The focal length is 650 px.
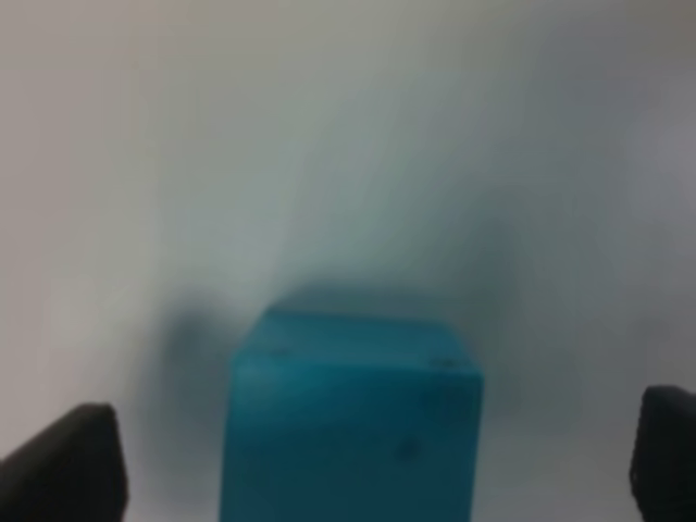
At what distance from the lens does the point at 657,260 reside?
134mm

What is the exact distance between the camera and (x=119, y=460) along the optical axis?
118 mm

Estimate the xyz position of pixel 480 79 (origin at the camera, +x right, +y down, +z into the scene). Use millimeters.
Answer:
(26, -37, 130)

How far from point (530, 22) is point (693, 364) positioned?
7.7cm

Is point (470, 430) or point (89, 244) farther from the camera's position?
point (89, 244)

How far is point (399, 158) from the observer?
0.431 feet

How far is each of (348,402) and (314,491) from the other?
16 millimetres

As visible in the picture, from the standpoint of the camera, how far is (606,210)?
13.3cm

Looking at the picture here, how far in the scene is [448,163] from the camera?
0.132m

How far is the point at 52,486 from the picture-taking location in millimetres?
95

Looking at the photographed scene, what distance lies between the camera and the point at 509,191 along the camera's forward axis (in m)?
0.133

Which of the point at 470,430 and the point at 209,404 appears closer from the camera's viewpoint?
the point at 470,430

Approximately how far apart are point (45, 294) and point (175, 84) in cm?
5.0

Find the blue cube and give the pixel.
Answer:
(353,425)

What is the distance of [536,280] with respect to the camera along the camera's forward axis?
0.136 metres

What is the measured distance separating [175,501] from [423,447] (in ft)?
0.197

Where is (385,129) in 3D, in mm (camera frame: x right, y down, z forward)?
(8, -27, 131)
